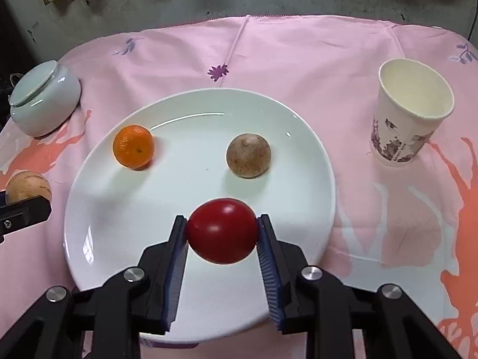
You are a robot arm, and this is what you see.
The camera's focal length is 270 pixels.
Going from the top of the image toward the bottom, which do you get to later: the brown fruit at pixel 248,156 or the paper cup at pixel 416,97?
the brown fruit
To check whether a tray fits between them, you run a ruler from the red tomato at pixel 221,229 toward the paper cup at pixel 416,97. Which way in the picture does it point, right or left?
right
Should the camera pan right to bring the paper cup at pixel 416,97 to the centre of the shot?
yes
